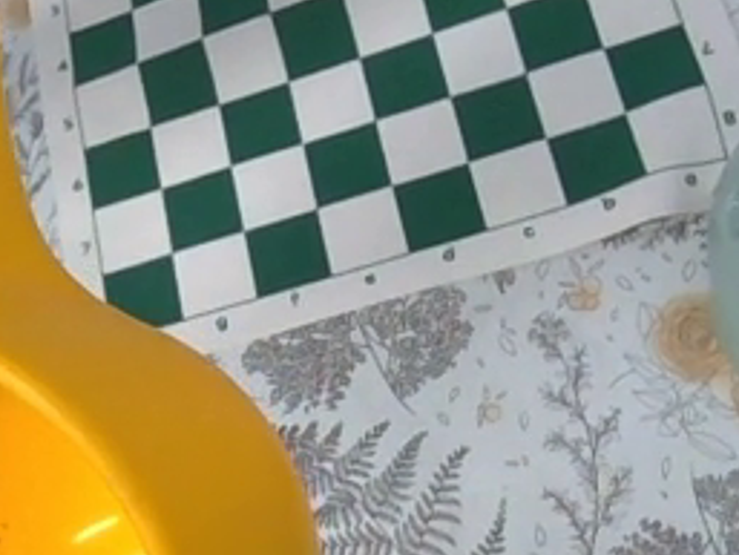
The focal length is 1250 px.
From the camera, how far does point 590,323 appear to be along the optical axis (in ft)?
1.829

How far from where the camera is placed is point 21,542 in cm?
14.4

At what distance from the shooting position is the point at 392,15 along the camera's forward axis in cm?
63.7

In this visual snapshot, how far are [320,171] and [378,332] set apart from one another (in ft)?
0.296

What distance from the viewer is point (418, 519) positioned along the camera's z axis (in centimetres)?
53.5

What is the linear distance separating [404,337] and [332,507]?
8.5cm

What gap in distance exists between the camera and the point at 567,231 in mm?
575

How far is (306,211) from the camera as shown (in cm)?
60.7

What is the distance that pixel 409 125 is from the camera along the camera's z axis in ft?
2.018

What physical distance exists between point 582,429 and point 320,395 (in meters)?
0.118

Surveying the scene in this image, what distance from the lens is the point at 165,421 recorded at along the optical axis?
0.107 m

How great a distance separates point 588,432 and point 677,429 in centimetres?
3.7

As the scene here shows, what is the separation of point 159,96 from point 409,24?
0.132m

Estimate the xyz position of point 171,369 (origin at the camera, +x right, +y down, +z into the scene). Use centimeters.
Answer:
(-1.8, 0.9, 11.3)

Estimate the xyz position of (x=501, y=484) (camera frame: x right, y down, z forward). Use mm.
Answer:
(56, 90, 535)

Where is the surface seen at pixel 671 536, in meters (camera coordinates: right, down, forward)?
(0.124, 0.107, 0.513)

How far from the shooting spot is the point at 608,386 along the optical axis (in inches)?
21.42
